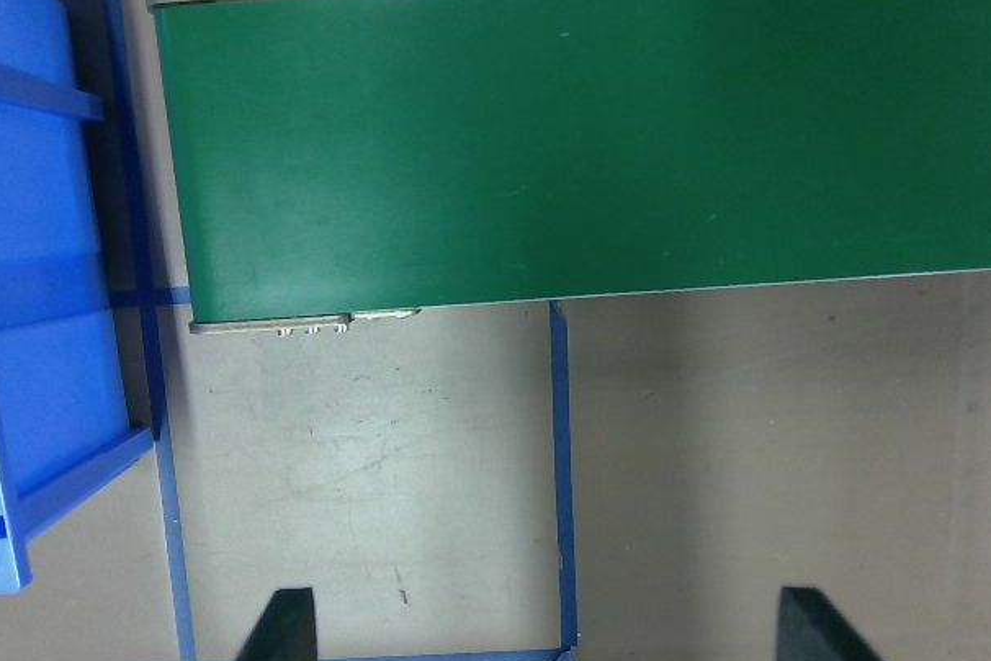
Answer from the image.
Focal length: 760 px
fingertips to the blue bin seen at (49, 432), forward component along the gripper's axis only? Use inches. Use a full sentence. The forward distance from the fingertips along the gripper's pointing direction to the blue bin seen at (49, 432) is 8.1 in.
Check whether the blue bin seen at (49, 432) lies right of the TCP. no
